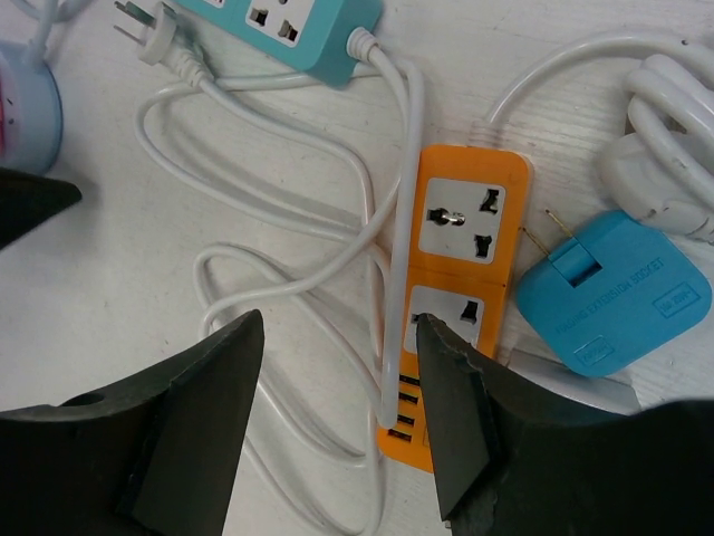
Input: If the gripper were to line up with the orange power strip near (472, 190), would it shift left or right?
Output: Right
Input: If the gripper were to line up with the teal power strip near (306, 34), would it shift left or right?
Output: Left
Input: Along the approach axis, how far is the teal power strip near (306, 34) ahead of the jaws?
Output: About 5.0 in
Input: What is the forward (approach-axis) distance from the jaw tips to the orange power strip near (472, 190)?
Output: About 2.5 in
